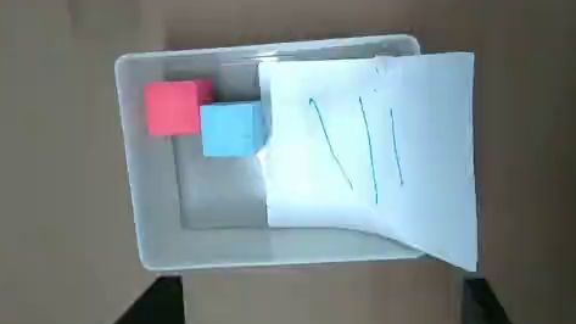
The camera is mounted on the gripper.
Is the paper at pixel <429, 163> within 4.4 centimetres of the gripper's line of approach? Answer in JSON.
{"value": false}
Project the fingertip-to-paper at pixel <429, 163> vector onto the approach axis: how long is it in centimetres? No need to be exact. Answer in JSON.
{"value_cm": 33}
